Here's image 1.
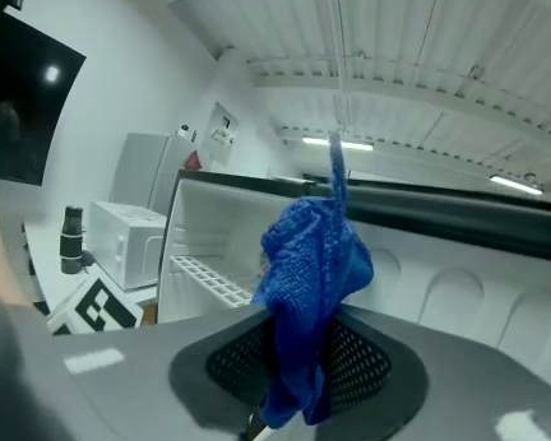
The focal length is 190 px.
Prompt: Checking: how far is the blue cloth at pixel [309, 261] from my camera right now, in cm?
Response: 9

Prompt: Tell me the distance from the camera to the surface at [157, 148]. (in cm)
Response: 122

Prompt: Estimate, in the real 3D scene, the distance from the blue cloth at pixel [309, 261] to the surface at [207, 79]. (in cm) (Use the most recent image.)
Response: 249

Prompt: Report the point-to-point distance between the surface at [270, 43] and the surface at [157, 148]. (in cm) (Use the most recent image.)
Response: 168

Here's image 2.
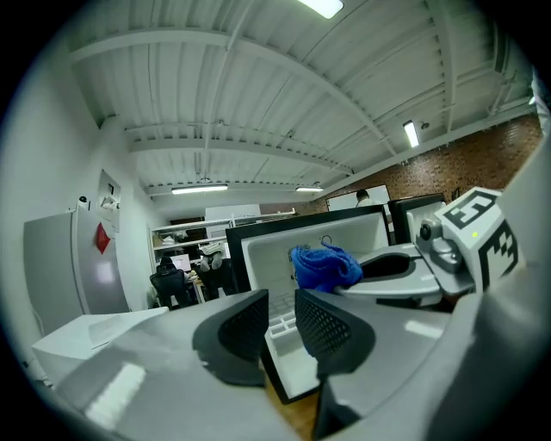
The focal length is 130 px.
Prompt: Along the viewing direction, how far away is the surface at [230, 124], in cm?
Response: 159

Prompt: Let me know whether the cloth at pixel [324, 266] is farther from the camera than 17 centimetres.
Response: no

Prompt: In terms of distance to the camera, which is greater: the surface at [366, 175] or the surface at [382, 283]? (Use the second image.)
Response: surface at [366, 175]

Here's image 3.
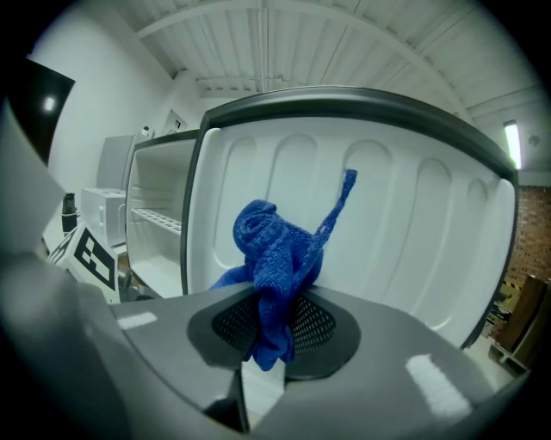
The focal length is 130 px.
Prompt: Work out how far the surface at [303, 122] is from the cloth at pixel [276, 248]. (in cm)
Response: 11

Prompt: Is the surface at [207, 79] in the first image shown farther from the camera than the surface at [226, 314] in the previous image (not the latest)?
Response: yes

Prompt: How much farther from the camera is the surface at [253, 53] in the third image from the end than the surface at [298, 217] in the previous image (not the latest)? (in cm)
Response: 163

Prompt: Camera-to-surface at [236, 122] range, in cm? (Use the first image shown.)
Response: 231

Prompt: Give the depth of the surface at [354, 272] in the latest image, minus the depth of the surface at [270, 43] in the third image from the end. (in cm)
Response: -157

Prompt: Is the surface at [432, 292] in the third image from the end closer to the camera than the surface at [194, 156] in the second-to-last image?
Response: yes

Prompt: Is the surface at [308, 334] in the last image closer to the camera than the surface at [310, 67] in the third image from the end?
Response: yes

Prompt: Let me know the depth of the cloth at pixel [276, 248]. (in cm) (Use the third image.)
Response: 9

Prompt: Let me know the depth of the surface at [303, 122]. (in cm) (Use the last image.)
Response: 10

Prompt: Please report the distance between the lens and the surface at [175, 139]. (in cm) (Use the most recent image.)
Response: 22

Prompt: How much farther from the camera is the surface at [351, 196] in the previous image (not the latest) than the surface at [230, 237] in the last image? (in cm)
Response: 192

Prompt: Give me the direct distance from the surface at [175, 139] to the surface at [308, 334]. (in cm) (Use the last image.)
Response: 38

